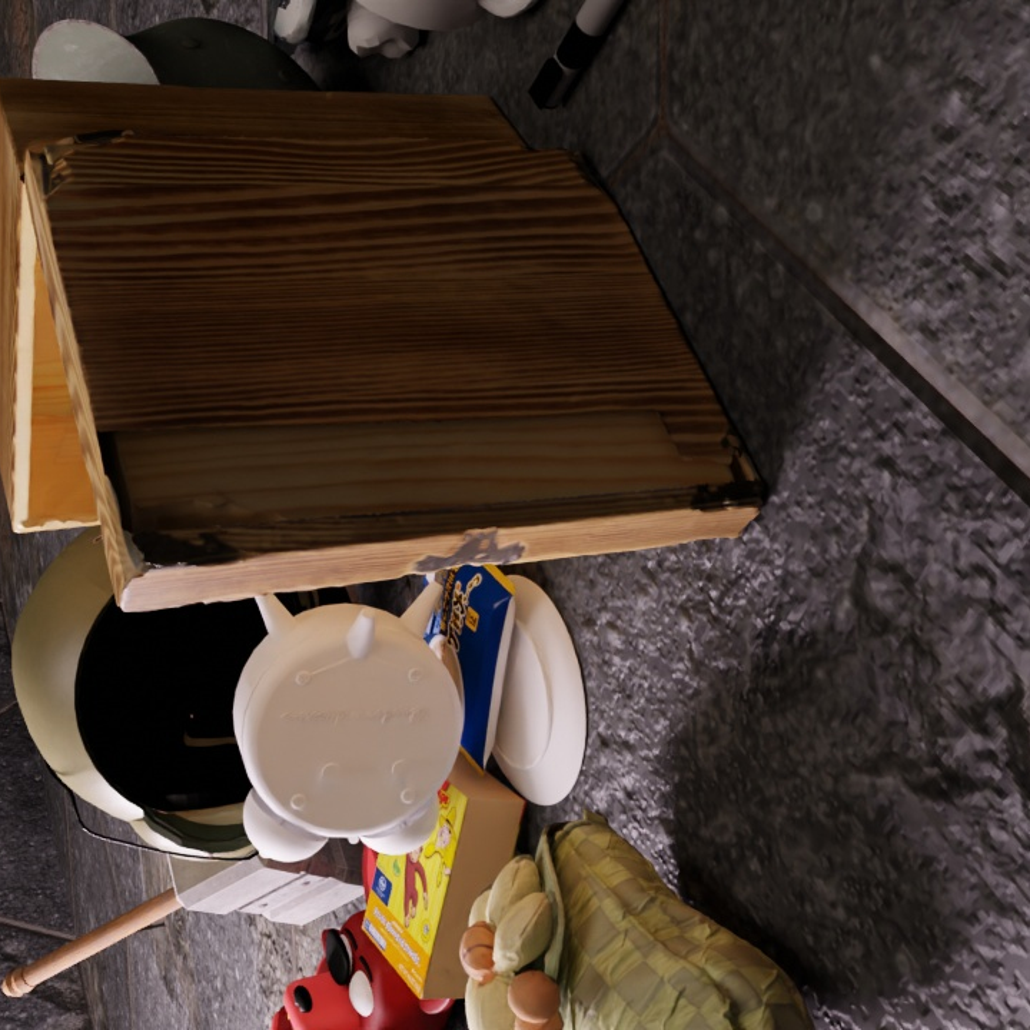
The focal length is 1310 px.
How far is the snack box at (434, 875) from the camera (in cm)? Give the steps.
Opposite edges: (472, 758), (396, 971)
Physical span ≈ 14.0 cm
Span in the image = √((472 - 396)² + (971 - 758)²) = 226 px
Distance from the camera = focal length · physical span / span in the image = 1310 · 14.0 / 226 = 81.2 cm
